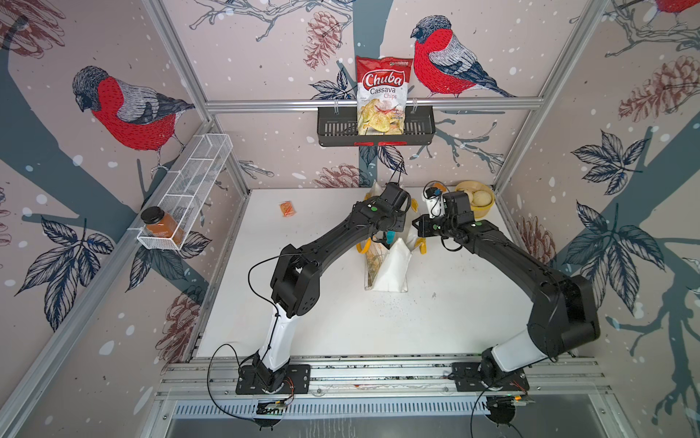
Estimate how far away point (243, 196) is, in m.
1.274
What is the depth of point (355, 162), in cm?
119.3
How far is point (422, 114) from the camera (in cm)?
94.5
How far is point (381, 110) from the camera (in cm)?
87.1
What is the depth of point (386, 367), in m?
0.776
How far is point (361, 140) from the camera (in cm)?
90.4
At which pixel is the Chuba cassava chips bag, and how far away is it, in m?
(381, 81), 0.865 m
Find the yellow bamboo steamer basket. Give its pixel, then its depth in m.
(482, 197), 1.114 m
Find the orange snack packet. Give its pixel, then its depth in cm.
(288, 210), 113.2 cm
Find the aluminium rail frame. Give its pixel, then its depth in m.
(562, 378), 0.750 m
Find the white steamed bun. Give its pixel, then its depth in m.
(479, 198), 1.113 m
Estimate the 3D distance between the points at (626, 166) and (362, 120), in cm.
72.7
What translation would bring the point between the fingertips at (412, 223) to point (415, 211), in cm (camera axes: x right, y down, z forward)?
1.1, -4.0, 0.7
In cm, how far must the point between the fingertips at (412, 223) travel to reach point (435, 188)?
14.9
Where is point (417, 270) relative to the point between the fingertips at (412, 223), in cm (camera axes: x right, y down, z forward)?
3.6, 17.7, 8.5
